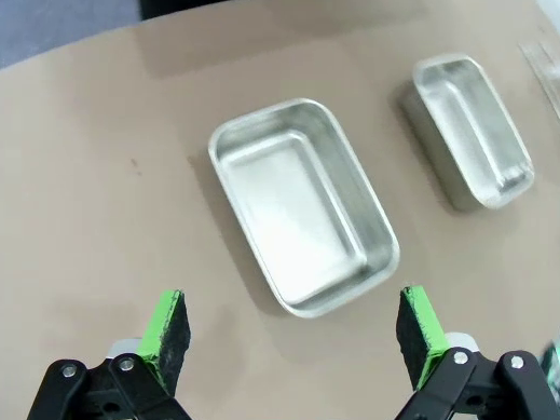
1. How far is the tray located at (313, 220) from where the picture was taken?
31.9 cm
2. How long is the tray located at (313, 220) in actual size?
16.7 cm
3. Before the grasp: does the tray located at (313, 220) fit within a 7 cm grip aperture?
No
